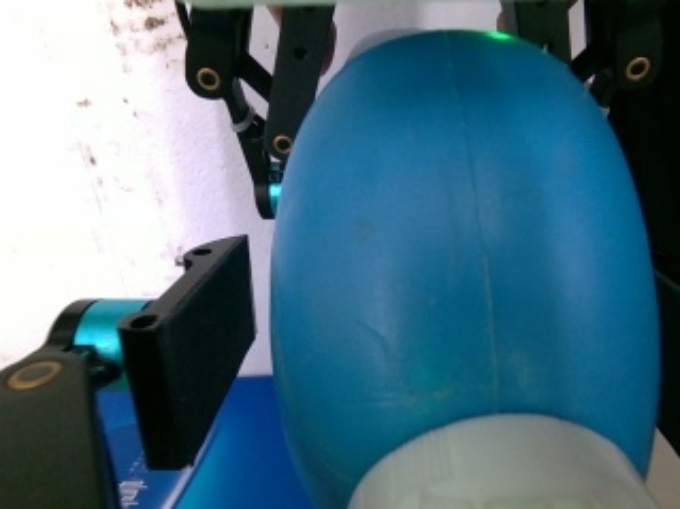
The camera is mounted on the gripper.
If I'm looking through this camera, how far away is the white cap at (493, 471)? Answer in meters. No need to be exact. Digits only.

0.04

Between the bottle at (461, 275) and the point at (649, 45), which is further from where the shot was taken?

point at (649, 45)

Depth comparison between the point at (649, 367) and the point at (273, 420): which is farther?

point at (273, 420)

If I'm looking through this camera, how far away is the point at (163, 258)? Answer in meters. No need to be exact. Digits only.

0.30

What's the depth of the point at (303, 263) in this frame? Answer in meters. No need to be exact. Digits only.

0.06

how far away is the white cap at (493, 471) from the bottle at (461, 275)
Answer in meters. No need to be exact. Digits only.

0.02

